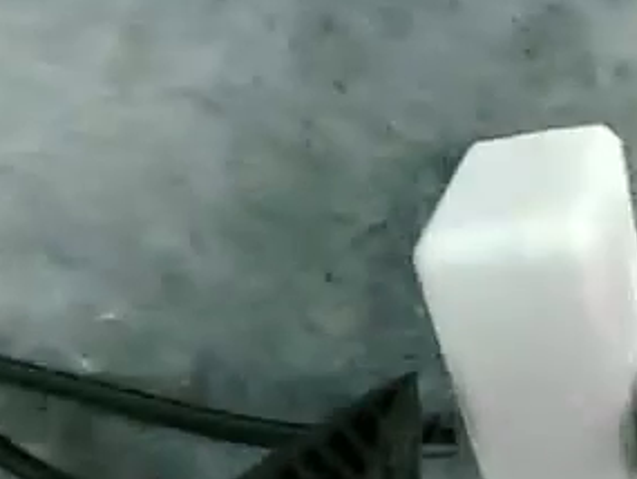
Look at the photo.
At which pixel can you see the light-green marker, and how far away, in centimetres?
No light-green marker in view, so I can't say.

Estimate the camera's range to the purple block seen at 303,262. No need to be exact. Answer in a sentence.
I can't answer that: there isn't a purple block in the photo.

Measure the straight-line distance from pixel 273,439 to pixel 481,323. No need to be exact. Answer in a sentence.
The straight-line distance between pixel 273,439 and pixel 481,323 is 5 centimetres.

